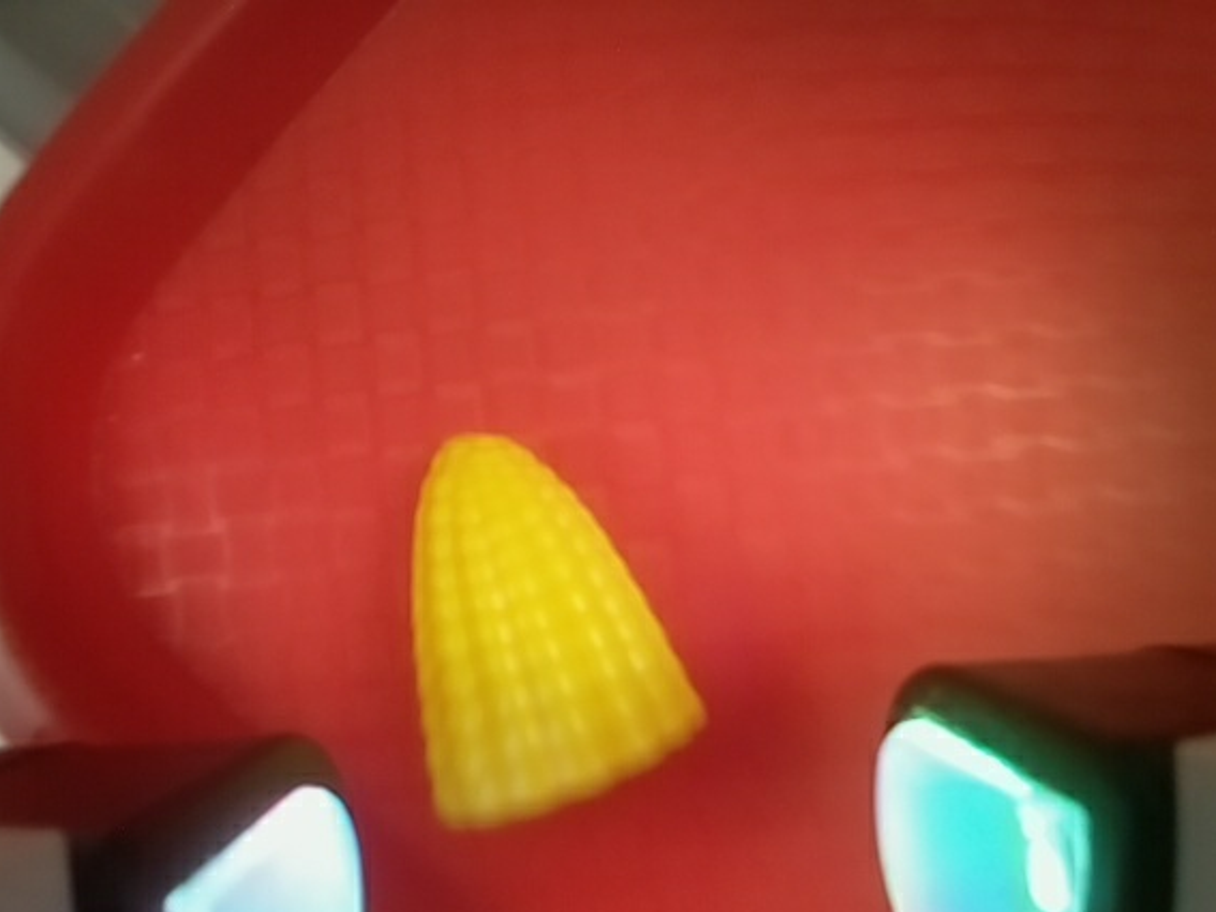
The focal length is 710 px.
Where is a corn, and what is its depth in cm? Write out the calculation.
Location: (556, 687)
Opposite edges: (417, 670), (625, 566)
Size in pixels = sqrt((625 - 417)^2 + (670 - 566)^2) = 233 px
Real size: about 2.6 cm
Depth = focal length * real size / size in pixels = 710 * 2.6 / 233 = 7.9 cm
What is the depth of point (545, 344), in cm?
9.9
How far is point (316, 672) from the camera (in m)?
0.10
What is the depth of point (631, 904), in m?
0.10
